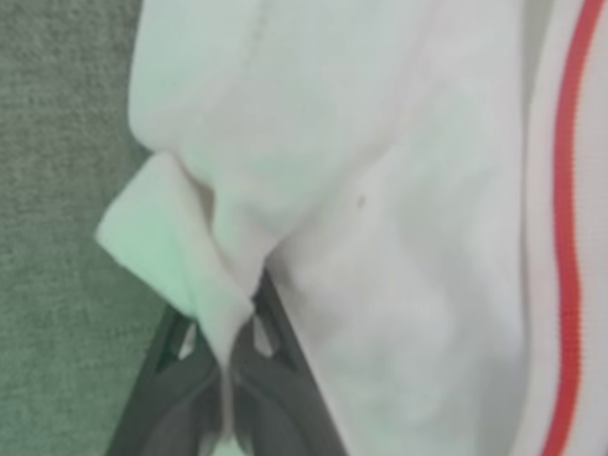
The distance between the lens and the spot at (x=477, y=136) is 10 cm.
The distance between the lens and the spot at (x=172, y=19) is 8 cm.
The distance between the lens and the spot at (x=414, y=242) is 10 cm.
The distance between the lens and the spot at (x=509, y=58) is 10 cm.
